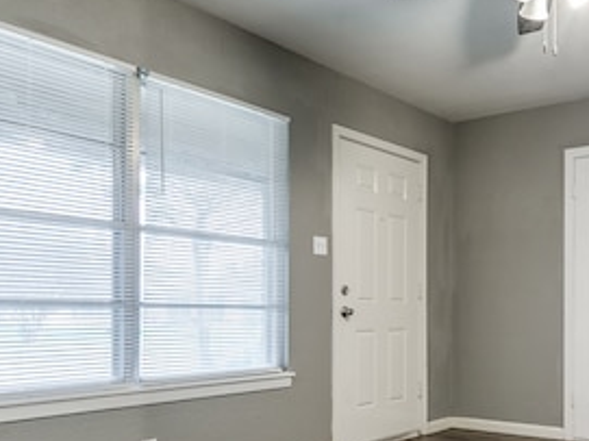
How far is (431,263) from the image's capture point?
5302 mm

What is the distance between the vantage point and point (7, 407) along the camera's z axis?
297cm

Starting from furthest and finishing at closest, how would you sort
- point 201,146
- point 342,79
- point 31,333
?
point 342,79 > point 201,146 > point 31,333

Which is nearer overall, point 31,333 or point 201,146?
point 31,333

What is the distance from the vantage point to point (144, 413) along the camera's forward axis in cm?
344

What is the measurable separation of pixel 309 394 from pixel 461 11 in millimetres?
2384

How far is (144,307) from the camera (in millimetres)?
3524

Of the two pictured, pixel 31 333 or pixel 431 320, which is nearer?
pixel 31 333

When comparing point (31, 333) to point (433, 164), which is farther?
point (433, 164)

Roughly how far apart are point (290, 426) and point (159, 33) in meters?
2.26

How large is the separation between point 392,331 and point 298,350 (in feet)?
3.20

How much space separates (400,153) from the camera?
5110 millimetres

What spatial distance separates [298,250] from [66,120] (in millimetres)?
1502

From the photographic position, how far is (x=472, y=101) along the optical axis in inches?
199

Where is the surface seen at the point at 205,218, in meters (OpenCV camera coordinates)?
(-0.45, 0.00, 3.83)

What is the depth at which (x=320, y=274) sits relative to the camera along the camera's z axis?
4404 millimetres

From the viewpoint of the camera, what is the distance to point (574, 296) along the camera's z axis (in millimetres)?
4716

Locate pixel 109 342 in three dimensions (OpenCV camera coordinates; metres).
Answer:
(-0.84, 0.58, 3.39)

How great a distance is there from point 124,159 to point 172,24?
765 mm

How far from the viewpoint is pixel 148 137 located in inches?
143

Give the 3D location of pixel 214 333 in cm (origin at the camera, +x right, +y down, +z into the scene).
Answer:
(-42, 62, 381)

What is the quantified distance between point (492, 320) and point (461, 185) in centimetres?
114

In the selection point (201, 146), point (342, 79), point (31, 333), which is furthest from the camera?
point (342, 79)
